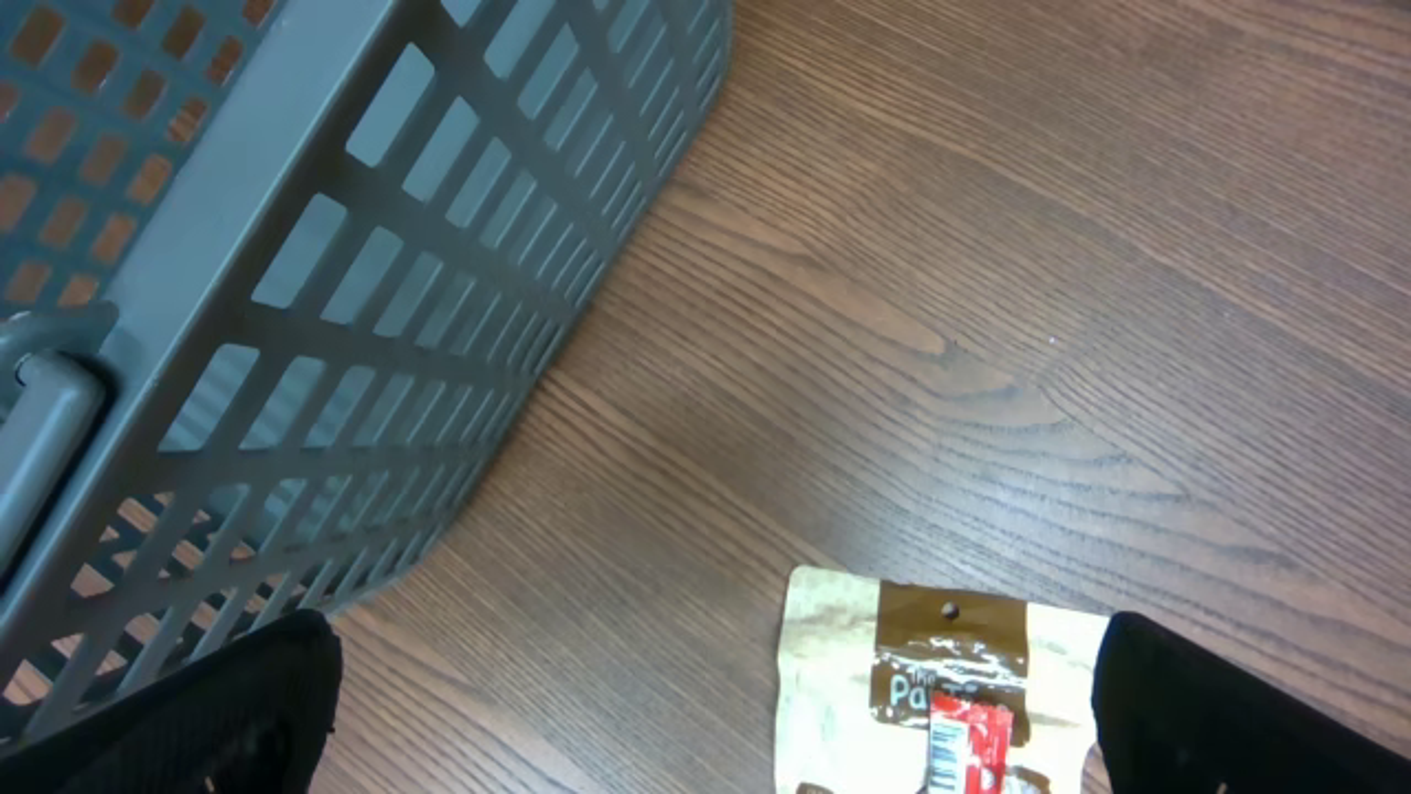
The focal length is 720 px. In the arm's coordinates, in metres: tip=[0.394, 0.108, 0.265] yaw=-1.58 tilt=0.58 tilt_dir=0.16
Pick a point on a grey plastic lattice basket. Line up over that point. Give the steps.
Grey plastic lattice basket: pixel (340, 179)
Spot straight below the gripper: (765, 524)
Error right in the image ≈ -0.079 m
Error up in the image ≈ 0.082 m
Image right, in the arm's axes = (cos(yaw), sin(yaw)) = (cos(-1.58), sin(-1.58)) = (-0.009, -1.000)
Image up, in the arm's axes = (-sin(yaw), cos(yaw)) = (1.000, -0.009)
Move = error right * image right + error up * image up = -0.079 * (-0.009, -1.000) + 0.082 * (1.000, -0.009) = (0.083, 0.078) m
Target = tip + move = (0.394, 0.108) + (0.083, 0.078) = (0.477, 0.186) m
Length of the move = sqrt(0.083^2 + 0.078^2) = 0.114 m
Already lined up (within 0.02 m)? 0.114 >= 0.02, so no
